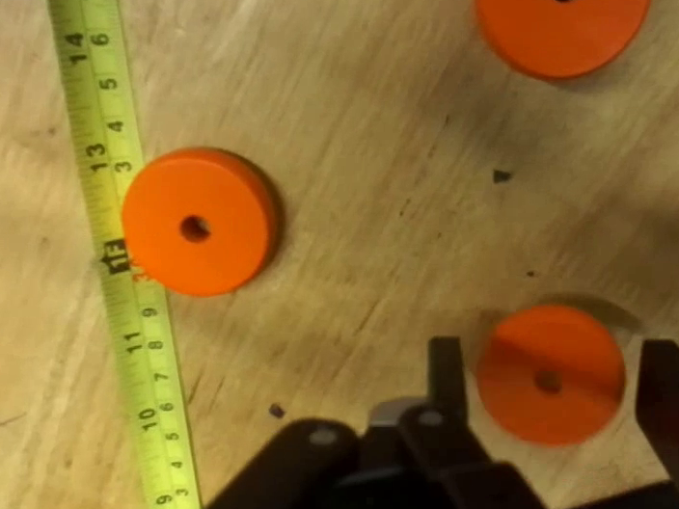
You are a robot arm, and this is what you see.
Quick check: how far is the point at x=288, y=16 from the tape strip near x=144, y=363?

102 millimeters.

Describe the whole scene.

Three orange pieces lie on a light wooden surface, one of them cut off by the top edge of the view. A yellow measuring tape is stretched along the left side, and a few small dark specks are scattered about. Dark gripper parts reach in from the bottom, with a finger on either side of the piece at the lower right.

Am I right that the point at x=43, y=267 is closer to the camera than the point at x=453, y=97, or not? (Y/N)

N.

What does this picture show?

It shows a dark gripper over a wooden surface with orange pieces and a yellow measuring tape on it.

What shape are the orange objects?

They are round discs with a small hole in the middle.

